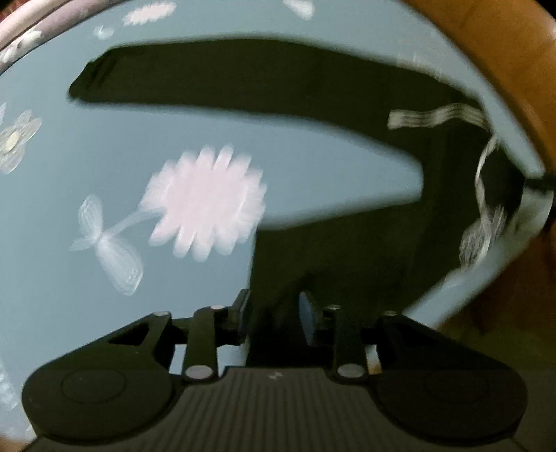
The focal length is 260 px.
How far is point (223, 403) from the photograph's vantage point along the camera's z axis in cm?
5.1

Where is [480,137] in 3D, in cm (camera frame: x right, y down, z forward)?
(40.8, -20.1, 37.7)

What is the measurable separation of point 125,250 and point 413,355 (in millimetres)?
302

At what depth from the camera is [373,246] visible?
0.989 feet

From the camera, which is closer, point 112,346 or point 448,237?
point 112,346

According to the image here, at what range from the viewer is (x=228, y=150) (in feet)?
1.054

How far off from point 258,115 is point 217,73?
119 millimetres

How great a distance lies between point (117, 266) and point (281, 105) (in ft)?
1.035

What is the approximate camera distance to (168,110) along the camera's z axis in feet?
1.081

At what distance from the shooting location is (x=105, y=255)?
0.263 m

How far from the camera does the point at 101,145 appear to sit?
0.302 meters

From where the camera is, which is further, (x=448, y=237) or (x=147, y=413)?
(x=448, y=237)

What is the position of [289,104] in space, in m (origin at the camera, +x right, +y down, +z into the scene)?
(0.016, -0.198, 0.355)

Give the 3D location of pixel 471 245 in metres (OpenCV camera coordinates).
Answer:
(0.298, 0.014, 0.320)

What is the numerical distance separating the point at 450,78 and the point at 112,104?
0.760 metres

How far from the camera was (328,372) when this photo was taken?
6.3 cm

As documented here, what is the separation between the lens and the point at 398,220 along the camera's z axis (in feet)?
1.045

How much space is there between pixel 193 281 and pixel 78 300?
159 millimetres

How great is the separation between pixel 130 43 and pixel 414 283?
2.259 feet

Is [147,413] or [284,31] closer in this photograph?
[147,413]

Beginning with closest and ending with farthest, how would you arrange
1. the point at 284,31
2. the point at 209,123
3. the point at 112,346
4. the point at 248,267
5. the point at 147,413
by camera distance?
the point at 147,413
the point at 112,346
the point at 248,267
the point at 209,123
the point at 284,31

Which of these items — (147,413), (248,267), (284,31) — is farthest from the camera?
(284,31)

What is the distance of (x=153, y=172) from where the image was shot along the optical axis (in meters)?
0.301
